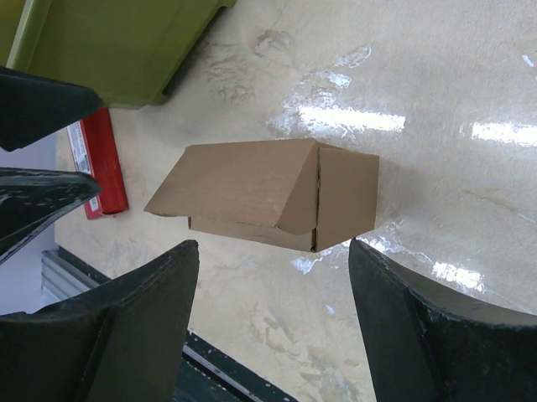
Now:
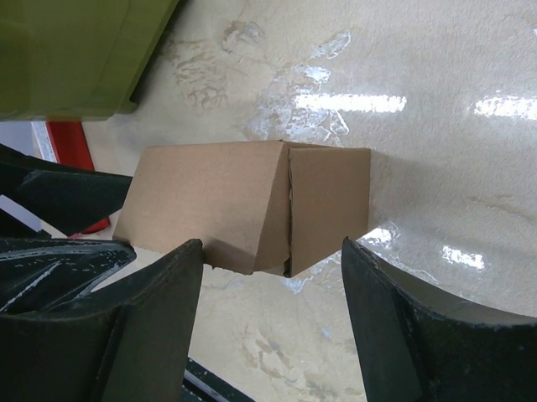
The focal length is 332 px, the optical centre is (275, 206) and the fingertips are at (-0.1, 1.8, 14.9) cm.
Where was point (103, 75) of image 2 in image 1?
[145, 68]
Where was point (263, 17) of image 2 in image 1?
[294, 28]
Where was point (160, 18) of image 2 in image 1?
[202, 21]
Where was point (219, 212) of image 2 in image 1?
[254, 190]
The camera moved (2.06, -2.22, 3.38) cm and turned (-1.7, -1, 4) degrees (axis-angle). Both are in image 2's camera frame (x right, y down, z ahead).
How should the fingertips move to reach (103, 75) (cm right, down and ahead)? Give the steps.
Match in image 1: (145, 68)
Lens distortion: small
Without the rotation = (145, 68) rotated by (1.7, 1, -4) degrees = (140, 67)
Disparity in x = 140 - 103 = 37 px
Pixels from centre = 140 - 275 = -135 px
Depth = (focal length * move right - pixels from centre * move ahead) / disparity = (332 * 2.06 - (-135) * 3.38) / 37 = (683.92 - (-456.3)) / 37 = 1140.22 / 37 = 30.8 cm
Right of the camera: about -16.2 cm
Down from the camera: about -12.3 cm
Offset = (right, down, depth) - fingertips = (-16.2, -12.3, 30.8) - (-0.1, 1.8, 14.9) = (-16.1, -14.1, 15.9) cm
Would the fingertips close on that exact spot? no
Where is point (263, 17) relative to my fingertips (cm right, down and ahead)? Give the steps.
Match in image 1: (294, 28)
Lens distortion: small
Without the rotation = (294, 28) rotated by (1.7, 1, -4) degrees = (287, 14)
Disparity in x = 287 - 263 = 24 px
Pixels from centre = 287 - 275 = 12 px
Depth = (focal length * move right - pixels from centre * move ahead) / disparity = (332 * 2.06 - 12 * 3.38) / 24 = (683.92 - 40.56) / 24 = 643.36 / 24 = 26.8 cm
Right of the camera: about -1.0 cm
Down from the camera: about -15.5 cm
Offset = (right, down, depth) - fingertips = (-1.0, -15.5, 26.8) - (-0.1, 1.8, 14.9) = (-0.9, -17.3, 11.9) cm
Would the fingertips close on that exact spot? no
